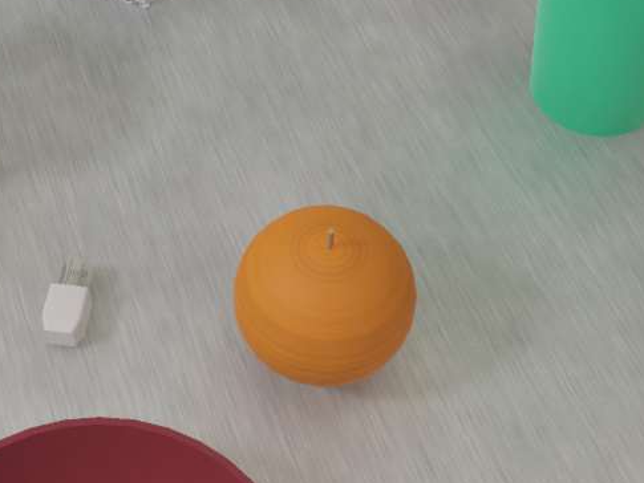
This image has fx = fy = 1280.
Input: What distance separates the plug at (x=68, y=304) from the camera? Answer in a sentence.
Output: The distance between the lens and the plug at (x=68, y=304) is 517 mm.
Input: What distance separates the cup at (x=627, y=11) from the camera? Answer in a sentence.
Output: The distance between the lens and the cup at (x=627, y=11) is 527 mm.
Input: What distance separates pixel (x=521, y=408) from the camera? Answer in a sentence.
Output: The distance between the lens and pixel (x=521, y=408) is 518 mm.
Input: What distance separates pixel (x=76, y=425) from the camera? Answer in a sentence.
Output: The distance between the lens and pixel (x=76, y=425) is 452 mm.
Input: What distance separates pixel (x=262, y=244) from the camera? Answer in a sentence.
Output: The distance between the lens and pixel (x=262, y=244) is 487 mm.
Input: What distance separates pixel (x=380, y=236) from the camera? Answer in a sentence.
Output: The distance between the lens and pixel (x=380, y=236) is 488 mm.
